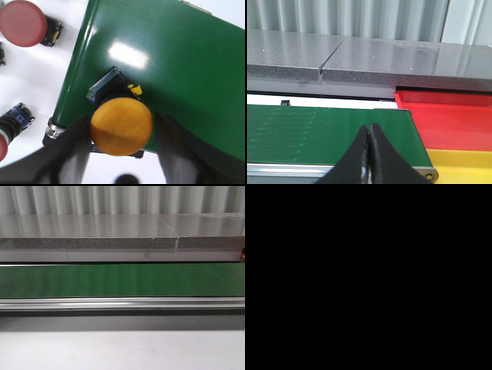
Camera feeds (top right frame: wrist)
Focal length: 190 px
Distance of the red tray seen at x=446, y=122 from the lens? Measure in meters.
0.483
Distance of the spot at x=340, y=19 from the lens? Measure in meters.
1.085
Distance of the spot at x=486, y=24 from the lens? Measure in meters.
1.023
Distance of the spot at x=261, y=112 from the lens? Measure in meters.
0.355
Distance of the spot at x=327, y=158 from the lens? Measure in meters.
0.262
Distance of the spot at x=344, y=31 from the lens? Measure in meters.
1.085
